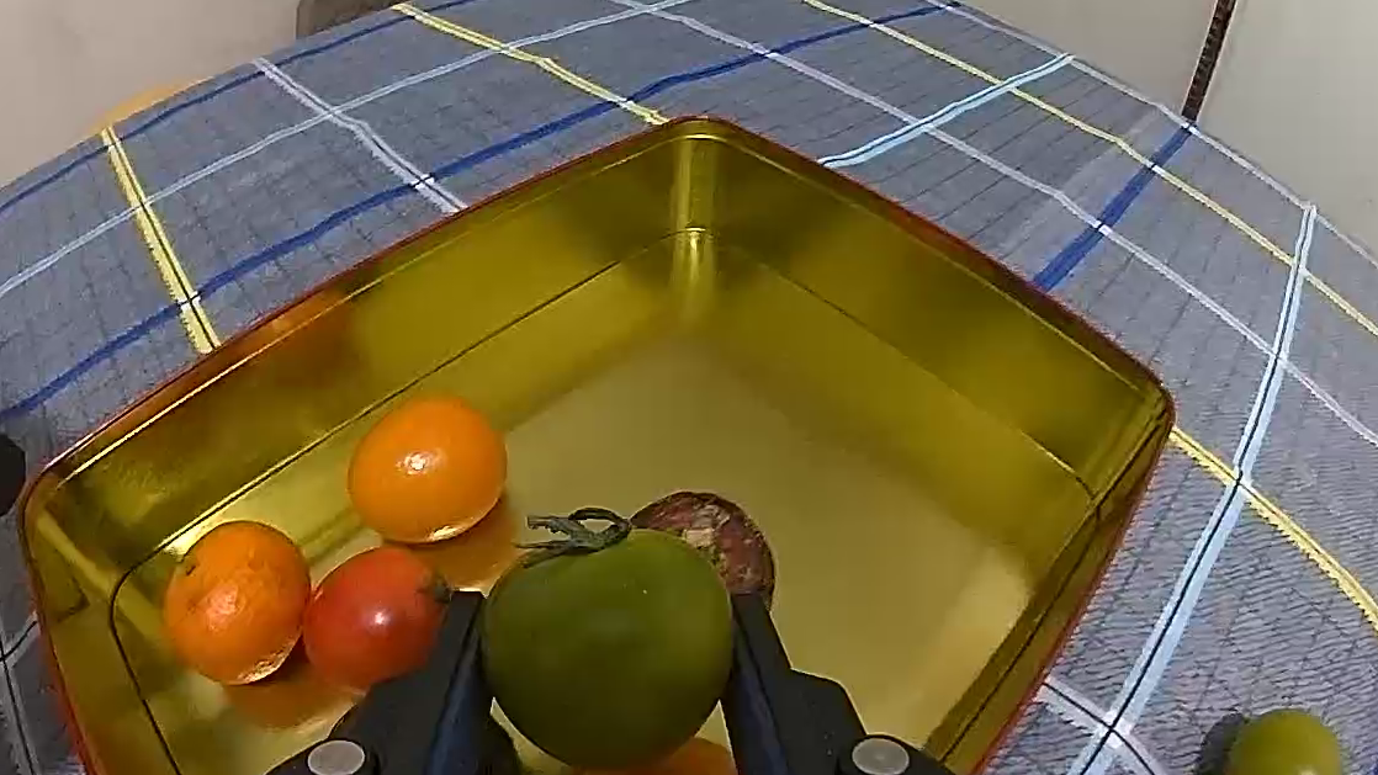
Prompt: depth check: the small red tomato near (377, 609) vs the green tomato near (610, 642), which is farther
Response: the small red tomato

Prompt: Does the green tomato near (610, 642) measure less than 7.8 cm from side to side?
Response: yes

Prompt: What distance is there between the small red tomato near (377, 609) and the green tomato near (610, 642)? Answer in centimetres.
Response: 7.1 cm

